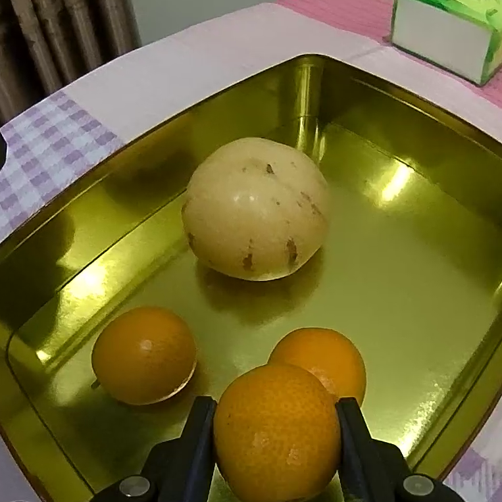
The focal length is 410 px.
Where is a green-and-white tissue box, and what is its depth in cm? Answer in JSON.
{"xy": [461, 27], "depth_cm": 28.3}
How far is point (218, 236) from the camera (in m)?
0.168
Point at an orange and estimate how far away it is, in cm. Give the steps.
Pixel: (275, 416)
Endpoints: (214, 447), (337, 420)
Span in pixels = sqrt((337 - 214)^2 + (447 - 420)^2) = 126 px
Actual span ≈ 3.2 cm
Depth = focal length * actual span / span in pixels = 410 * 3.2 / 126 = 10.4 cm
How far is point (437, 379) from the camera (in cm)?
18.7
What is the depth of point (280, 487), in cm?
9.3
